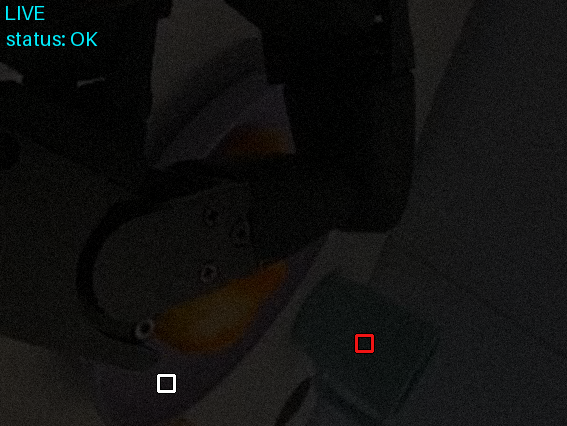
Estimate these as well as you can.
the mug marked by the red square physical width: 10 cm
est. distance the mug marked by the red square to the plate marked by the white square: 18 cm
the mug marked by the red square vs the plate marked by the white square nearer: the plate
